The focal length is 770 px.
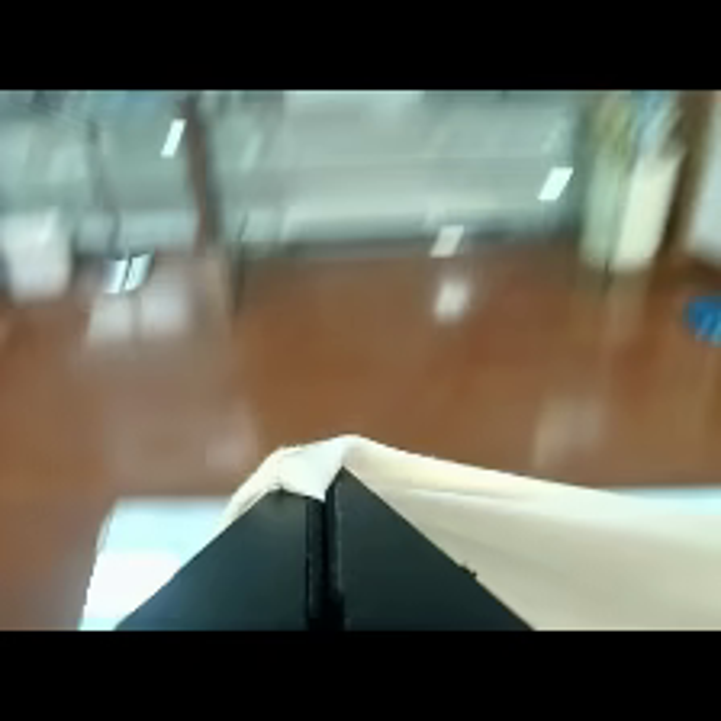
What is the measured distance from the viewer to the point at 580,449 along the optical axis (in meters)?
0.965

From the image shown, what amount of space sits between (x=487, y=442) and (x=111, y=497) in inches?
18.70

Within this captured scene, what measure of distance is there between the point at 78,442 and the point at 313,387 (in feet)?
1.078

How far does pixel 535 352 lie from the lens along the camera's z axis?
3.747 feet

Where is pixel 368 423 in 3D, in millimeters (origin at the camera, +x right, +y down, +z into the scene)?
(43, 67, 1032)

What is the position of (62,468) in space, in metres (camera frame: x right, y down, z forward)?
(-0.353, 0.123, 0.999)

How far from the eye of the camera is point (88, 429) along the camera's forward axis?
1.059 m

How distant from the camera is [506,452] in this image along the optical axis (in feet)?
3.181

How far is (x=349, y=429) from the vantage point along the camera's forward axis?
102.3cm

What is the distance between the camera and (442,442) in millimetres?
992

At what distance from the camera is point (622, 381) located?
3.511 feet

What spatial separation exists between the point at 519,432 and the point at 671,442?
0.605ft

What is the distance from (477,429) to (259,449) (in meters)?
0.285

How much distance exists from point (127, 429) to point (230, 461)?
167 millimetres

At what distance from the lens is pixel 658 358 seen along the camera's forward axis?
1110mm

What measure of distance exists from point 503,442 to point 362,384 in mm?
224

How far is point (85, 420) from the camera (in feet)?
3.532

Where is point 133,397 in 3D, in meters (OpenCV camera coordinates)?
(-0.291, 0.035, 1.113)
